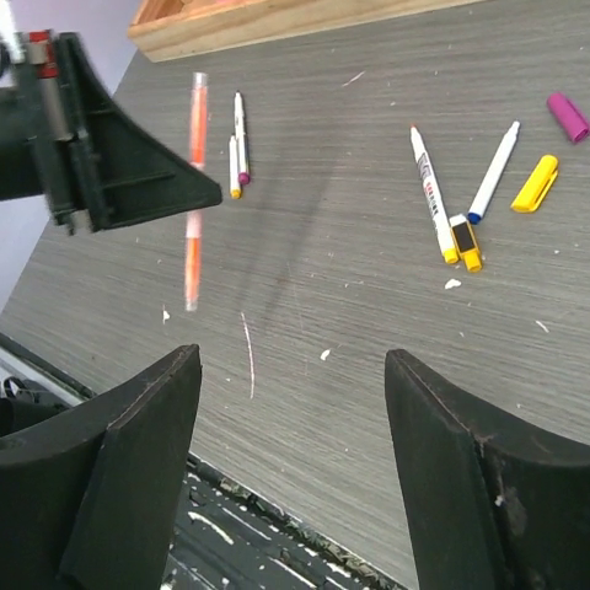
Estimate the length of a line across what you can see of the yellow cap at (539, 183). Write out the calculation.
Physical size ≈ 4.2 cm
Opposite edges: (521, 211), (556, 158)
Apparent size = √((556 - 521)² + (211 - 158)²) = 64 px
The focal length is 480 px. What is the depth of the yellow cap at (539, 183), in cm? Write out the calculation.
Distance from the camera = focal length · physical size / apparent size = 480 · 4.2 / 64 = 31.5 cm
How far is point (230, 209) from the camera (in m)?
0.484
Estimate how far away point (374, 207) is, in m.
0.394
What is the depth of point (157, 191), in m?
0.288
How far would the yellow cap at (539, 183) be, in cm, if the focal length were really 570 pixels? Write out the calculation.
Distance from the camera = focal length · physical size / apparent size = 570 · 4.2 / 64 = 37.4 cm
